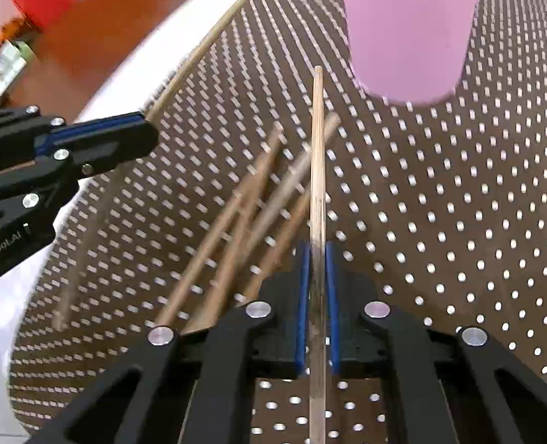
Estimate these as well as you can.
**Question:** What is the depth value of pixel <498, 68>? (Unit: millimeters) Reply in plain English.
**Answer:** Approximately 181 mm.

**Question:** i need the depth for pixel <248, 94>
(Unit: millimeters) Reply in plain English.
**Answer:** About 230 mm.

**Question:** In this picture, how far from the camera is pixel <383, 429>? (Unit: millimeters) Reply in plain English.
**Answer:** Roughly 132 mm.

